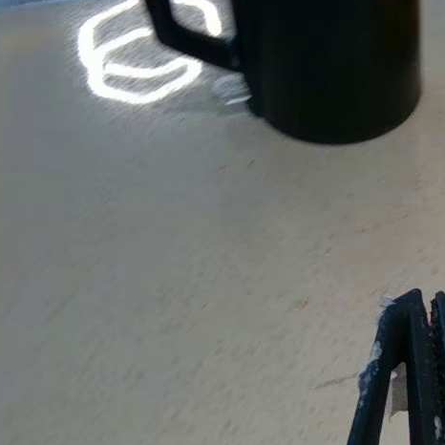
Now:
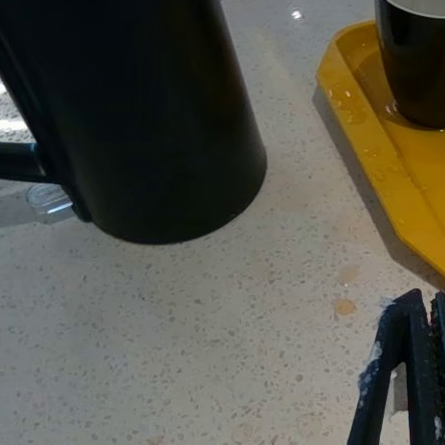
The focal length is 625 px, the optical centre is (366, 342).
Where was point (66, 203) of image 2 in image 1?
[244, 96]
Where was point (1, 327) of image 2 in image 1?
[176, 194]
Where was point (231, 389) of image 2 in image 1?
[372, 272]
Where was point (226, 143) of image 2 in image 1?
[398, 58]
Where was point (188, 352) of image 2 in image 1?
[337, 237]
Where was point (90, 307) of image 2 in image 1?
[253, 188]
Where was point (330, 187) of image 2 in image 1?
out of view
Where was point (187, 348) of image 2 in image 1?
[336, 233]
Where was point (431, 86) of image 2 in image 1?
out of view
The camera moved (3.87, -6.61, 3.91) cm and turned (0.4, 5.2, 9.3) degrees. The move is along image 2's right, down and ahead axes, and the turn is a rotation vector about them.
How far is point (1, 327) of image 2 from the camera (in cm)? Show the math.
Match in image 1: (176, 194)
Lens distortion: small
Corrected for the turn = (176, 194) rotated by (-0.4, -5.2, -9.3) degrees = (91, 232)
Parallax in y = 232 − 327 = -95 px
Pixels from centre = 232 − 342 = -110 px
Depth = (focal length × move down − pixels from centre × move ahead) / parallax = (625 × (-6.61) − (-110) × 3.91) / (-95) = (-4131.25 − (-430.1)) / (-95) = -3701.15 / (-95) = 39.0 cm
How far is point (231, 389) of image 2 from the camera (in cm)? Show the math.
Match in image 1: (372, 272)
Lens distortion: small
Corrected for the turn = (372, 272) rotated by (-0.4, -5.2, -9.3) degrees = (304, 281)
Parallax in y = 281 − 389 = -108 px
Pixels from centre = 281 − 342 = -61 px
Depth = (focal length × move down − pixels from centre × move ahead) / parallax = (625 × (-6.61) − (-61) × 3.91) / (-108) = (-4131.25 − (-238.51)) / (-108) = -3892.74 / (-108) = 36.0 cm
